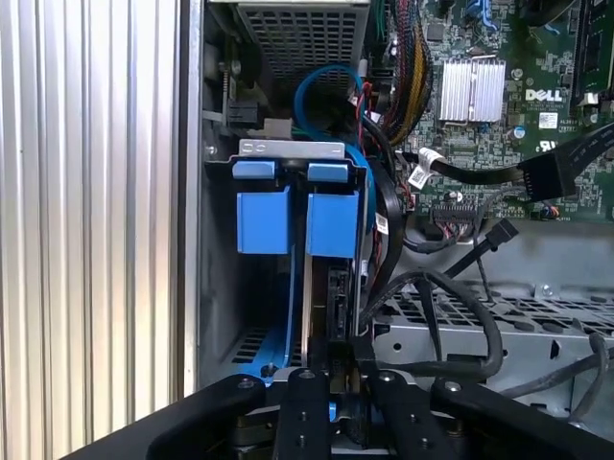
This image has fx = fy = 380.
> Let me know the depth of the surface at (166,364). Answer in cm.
~33.5 cm
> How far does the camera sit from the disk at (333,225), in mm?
~159 mm
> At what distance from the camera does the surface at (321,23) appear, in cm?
~15.7 cm
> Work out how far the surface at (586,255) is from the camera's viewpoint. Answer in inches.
~11.6 in
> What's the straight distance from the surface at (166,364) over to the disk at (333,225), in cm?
~25.3 cm
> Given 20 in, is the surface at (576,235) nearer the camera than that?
Yep
